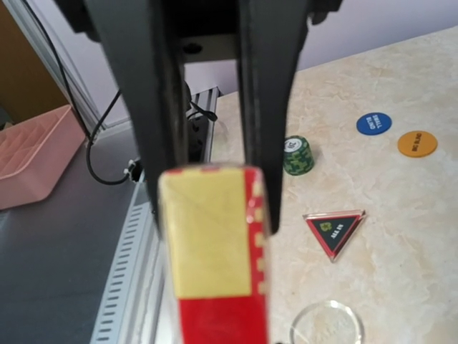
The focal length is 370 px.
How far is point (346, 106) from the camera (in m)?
0.54
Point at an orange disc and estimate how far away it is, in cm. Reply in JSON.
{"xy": [413, 143], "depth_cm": 42.5}
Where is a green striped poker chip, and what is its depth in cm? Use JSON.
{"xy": [298, 159], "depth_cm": 45.3}
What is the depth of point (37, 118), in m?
0.82
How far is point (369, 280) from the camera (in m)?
0.32
